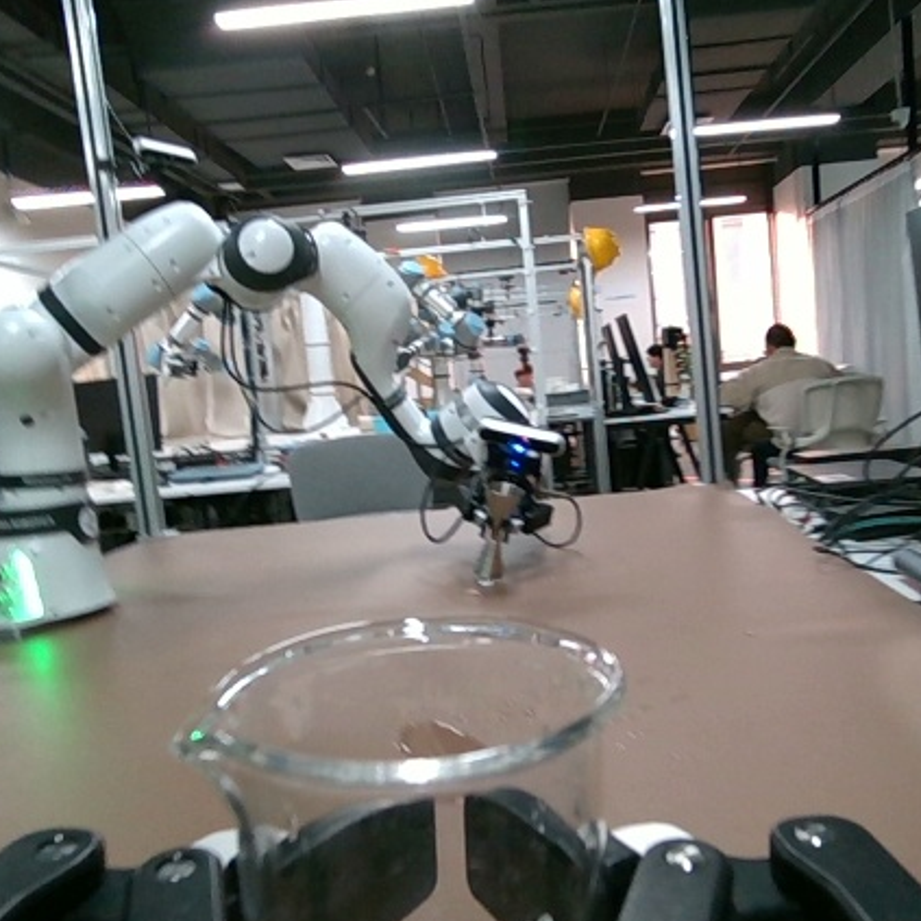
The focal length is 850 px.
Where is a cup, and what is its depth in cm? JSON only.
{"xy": [403, 765], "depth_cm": 9.5}
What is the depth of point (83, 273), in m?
1.052
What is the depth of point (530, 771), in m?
0.097
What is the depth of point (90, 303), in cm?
104.6
